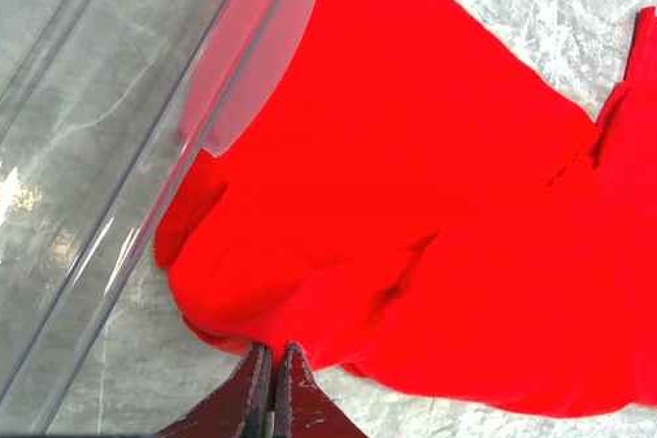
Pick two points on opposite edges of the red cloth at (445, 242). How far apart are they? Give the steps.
True size ≈ 25.8 cm
Edges: (424, 394), (477, 23)
Size in the image = √((477 − 424)² + (394 − 23)²) = 375 px
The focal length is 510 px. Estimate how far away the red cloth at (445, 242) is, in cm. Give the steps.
Depth = focal length × true size / size in the image = 510 × 25.8 / 375 = 35.1 cm
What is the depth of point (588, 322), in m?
0.418
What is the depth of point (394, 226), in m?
0.326
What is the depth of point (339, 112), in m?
0.301
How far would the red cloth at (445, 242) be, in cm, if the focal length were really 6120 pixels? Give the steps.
Depth = focal length × true size / size in the image = 6120 × 25.8 / 375 = 421.1 cm
